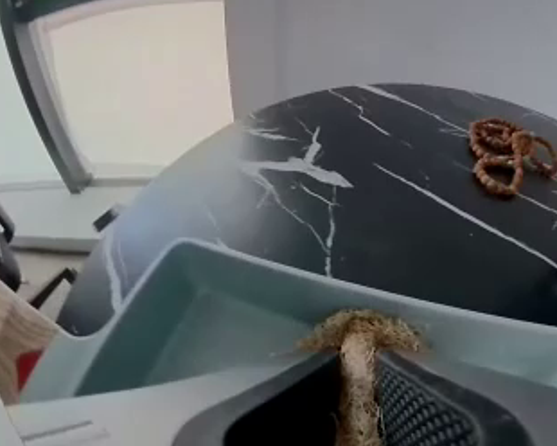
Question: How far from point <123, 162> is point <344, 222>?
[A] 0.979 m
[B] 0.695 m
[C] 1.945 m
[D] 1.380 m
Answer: D

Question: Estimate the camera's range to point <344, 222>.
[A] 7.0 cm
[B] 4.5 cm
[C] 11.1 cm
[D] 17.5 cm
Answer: D

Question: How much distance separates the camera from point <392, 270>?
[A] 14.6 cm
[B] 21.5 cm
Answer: A

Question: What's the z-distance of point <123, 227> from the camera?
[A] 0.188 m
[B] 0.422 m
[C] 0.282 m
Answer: A

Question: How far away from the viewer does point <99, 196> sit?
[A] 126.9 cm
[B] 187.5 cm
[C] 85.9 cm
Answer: A

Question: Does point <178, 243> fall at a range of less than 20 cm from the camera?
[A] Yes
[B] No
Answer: A

